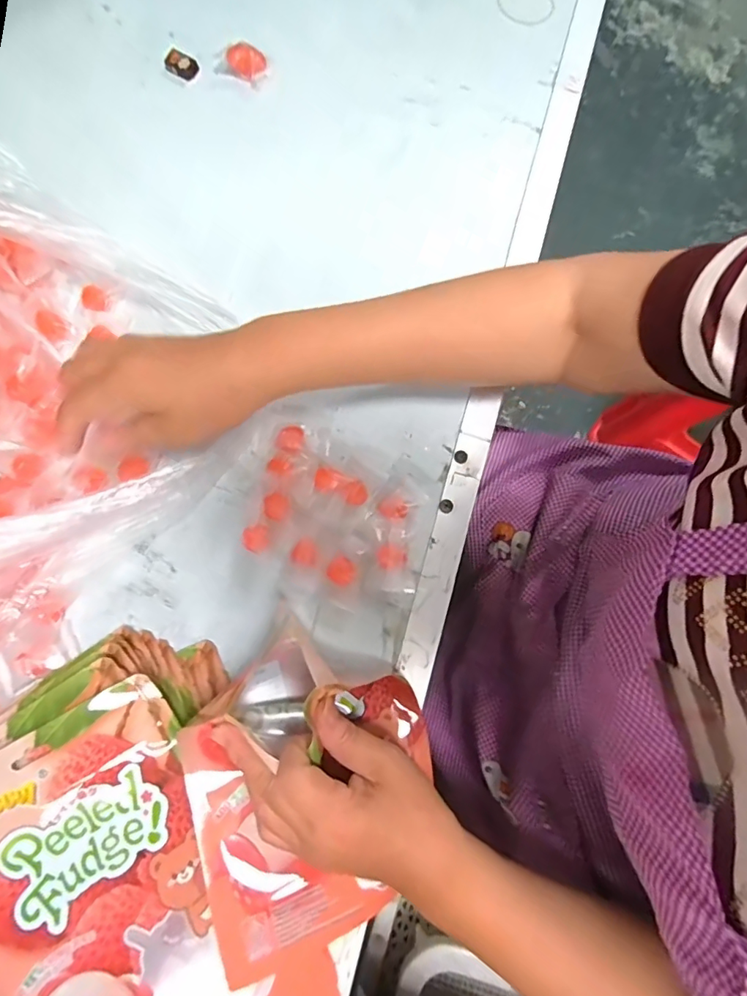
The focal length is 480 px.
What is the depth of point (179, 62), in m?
0.425
